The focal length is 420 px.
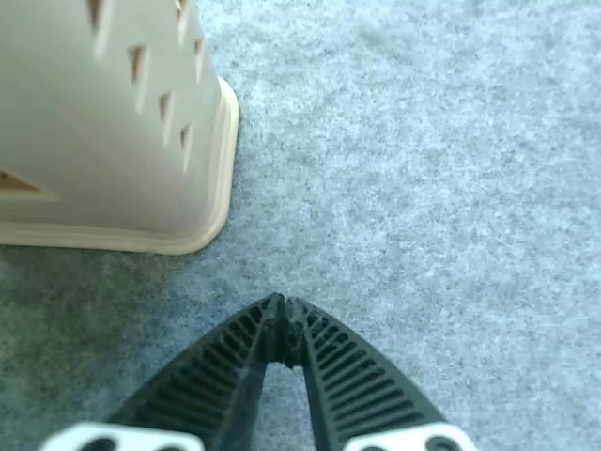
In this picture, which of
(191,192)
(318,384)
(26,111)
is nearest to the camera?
(26,111)

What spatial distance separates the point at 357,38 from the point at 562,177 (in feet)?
0.327

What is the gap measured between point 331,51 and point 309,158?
4.9cm

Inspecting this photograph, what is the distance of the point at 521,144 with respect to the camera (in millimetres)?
167

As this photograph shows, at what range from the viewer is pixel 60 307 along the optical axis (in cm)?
15.1

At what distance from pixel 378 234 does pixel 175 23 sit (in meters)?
0.096

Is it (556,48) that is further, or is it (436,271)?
(556,48)

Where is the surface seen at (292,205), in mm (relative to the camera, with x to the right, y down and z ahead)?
(-7, -8, 161)

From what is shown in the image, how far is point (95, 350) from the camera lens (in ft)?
0.481

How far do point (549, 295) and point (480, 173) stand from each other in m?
0.051

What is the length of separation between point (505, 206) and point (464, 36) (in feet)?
0.249

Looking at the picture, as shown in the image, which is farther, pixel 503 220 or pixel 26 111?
pixel 503 220

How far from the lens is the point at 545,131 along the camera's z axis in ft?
0.552

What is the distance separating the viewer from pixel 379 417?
8.0cm

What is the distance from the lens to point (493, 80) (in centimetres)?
17.4

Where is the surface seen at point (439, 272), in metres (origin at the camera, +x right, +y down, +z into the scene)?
(0.047, 0.017, 0.154)

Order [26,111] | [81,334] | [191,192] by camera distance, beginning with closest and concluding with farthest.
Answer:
[26,111] < [191,192] < [81,334]

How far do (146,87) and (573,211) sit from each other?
153 millimetres

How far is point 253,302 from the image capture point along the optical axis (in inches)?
5.95

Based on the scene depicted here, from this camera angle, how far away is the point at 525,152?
0.544 ft

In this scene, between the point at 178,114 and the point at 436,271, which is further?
the point at 436,271

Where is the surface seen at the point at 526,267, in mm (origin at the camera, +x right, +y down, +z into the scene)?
(78, 15, 154)

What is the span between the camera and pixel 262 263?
0.509 ft
